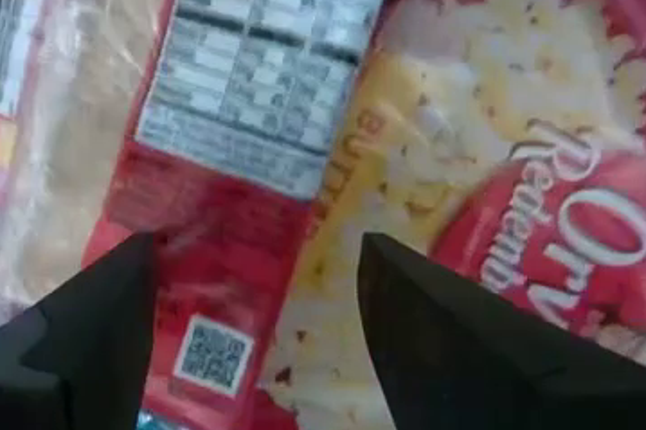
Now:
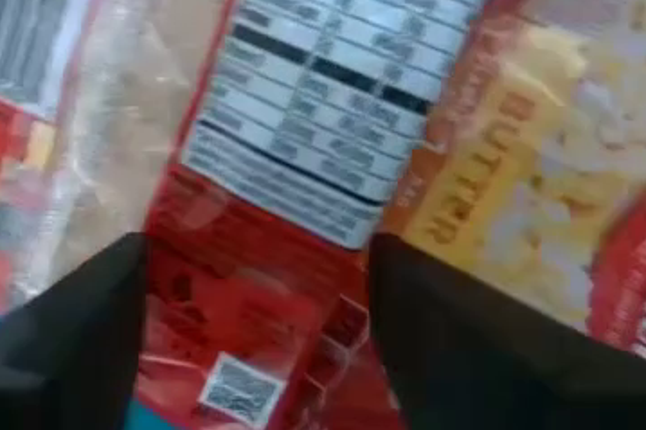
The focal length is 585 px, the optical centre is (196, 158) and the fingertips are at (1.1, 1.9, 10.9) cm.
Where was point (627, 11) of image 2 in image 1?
[459, 45]
